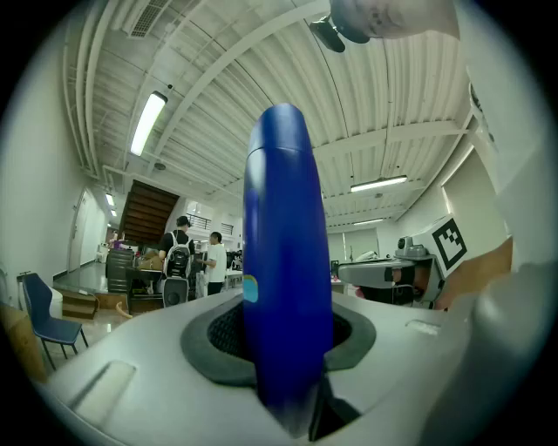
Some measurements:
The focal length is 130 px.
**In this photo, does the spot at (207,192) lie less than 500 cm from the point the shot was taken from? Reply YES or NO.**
YES

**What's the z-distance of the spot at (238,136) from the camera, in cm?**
167.2

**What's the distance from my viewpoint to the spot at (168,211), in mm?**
3078

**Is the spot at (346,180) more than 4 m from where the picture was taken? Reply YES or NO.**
NO

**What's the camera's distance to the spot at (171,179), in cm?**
245.0

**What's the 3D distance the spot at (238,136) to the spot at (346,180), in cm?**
242.2

